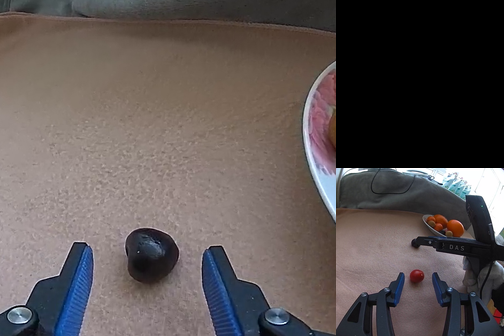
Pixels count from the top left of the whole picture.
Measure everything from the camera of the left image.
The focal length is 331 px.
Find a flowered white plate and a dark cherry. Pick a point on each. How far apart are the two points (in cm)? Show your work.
Flowered white plate: at (329, 175), depth ≈ 12.5 cm
Dark cherry: at (151, 262), depth ≈ 13.7 cm
Gap in the image plane ≈ 8.5 cm
Depth gap = 13.7 − 12.5 = 1.2 cm
Straight-line distance = √(gap in the image plane² + depth gap²) = √(8.5² + 1.2²) = 8.6 cm
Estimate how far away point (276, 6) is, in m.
0.21
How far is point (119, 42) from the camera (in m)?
0.30
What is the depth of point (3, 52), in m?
0.37
